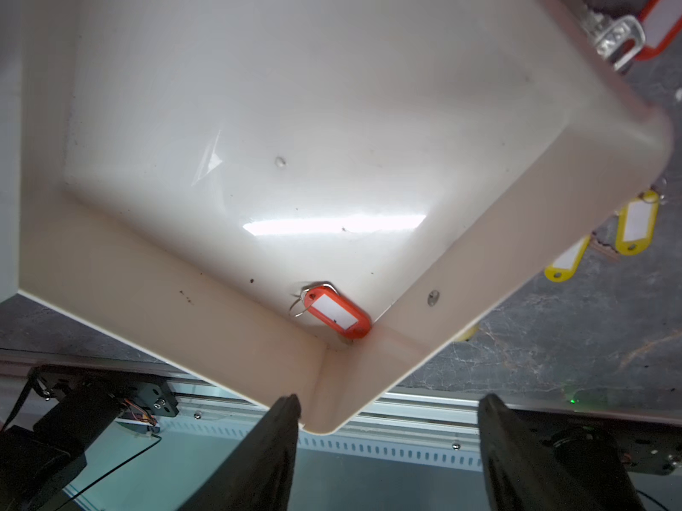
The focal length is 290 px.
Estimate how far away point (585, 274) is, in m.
0.232
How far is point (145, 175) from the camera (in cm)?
15.6
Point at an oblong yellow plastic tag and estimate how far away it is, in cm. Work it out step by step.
Pixel: (637, 215)
Edge pixels: (619, 218), (654, 225)
Size in the image = √((654 − 619)² + (225 − 218)²) = 36 px
Real size ≈ 2.5 cm
Distance = focal length × real size / size in the image = 290 × 2.5 / 36 = 20.1 cm
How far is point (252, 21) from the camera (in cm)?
12.0
